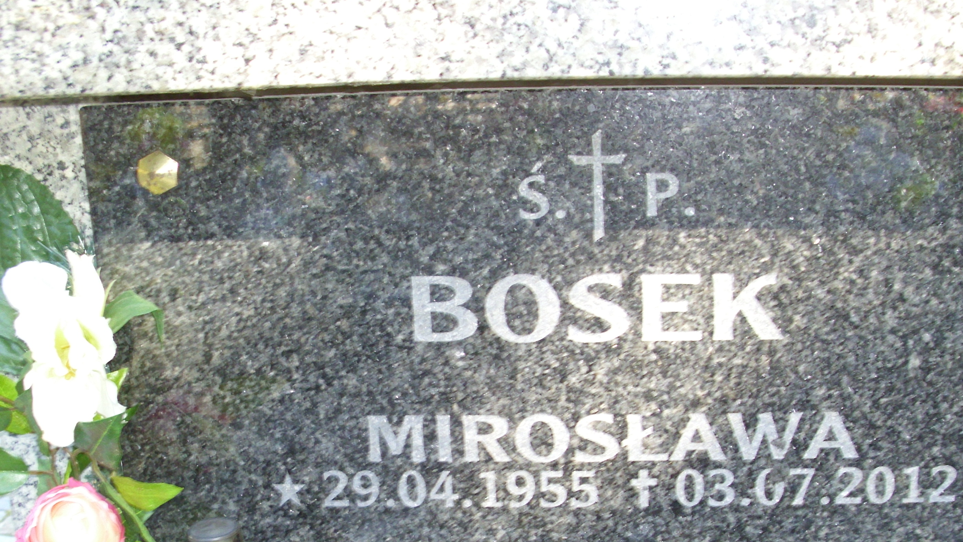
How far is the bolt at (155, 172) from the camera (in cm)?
73.1
